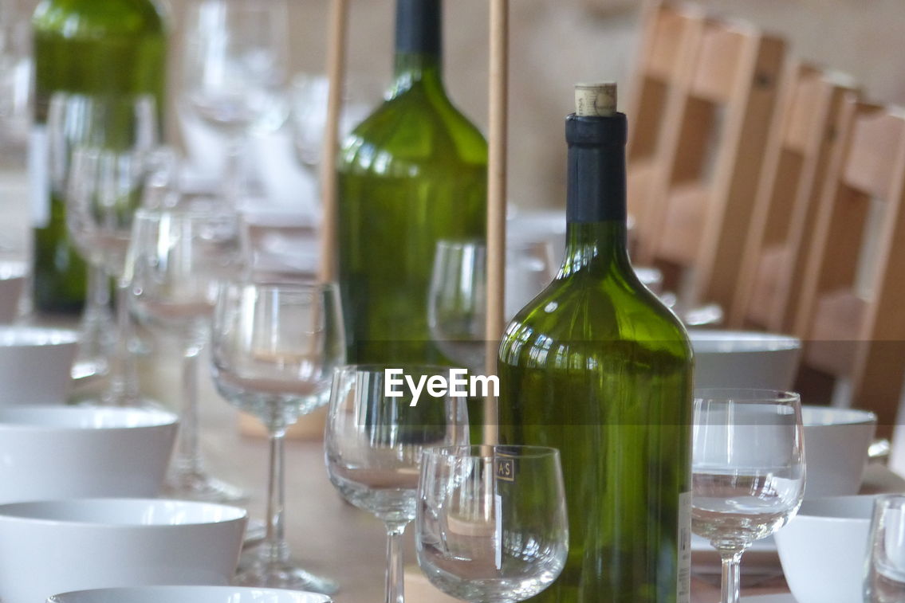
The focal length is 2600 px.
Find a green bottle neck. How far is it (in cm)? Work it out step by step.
Location: (596, 196)
Edges: (596, 119), (596, 273)
Size in the image = 273 - 119 = 154 px
True size ≈ 7.7 cm
Depth = focal length × true size / size in the image = 2600 × 7.7 / 154 = 130.0 cm
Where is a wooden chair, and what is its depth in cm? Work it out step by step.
Location: (895, 258)
Edges: (846, 401), (892, 111)
Size in the image = √((892 - 846)² + (401 - 111)²) = 294 px
True size ≈ 29.8 cm
Depth = focal length × true size / size in the image = 2600 × 29.8 / 294 = 263.5 cm
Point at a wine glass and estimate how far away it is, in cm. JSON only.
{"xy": [737, 520], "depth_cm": 137.1}
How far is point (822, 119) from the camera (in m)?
2.904
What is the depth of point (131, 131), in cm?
250.1
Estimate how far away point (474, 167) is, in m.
1.961
